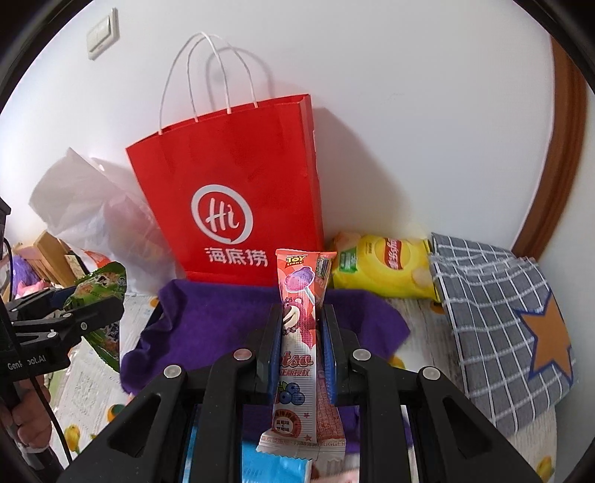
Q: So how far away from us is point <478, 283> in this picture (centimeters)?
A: It's roughly 29.7 cm from the lens.
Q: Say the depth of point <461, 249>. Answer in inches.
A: About 13.6 in.
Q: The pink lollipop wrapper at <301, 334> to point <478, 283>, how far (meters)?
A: It's about 0.356 m.
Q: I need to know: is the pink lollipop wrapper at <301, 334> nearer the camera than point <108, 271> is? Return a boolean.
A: True
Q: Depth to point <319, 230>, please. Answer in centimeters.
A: I'd estimate 29.9 cm.
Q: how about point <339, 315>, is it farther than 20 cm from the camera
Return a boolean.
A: True
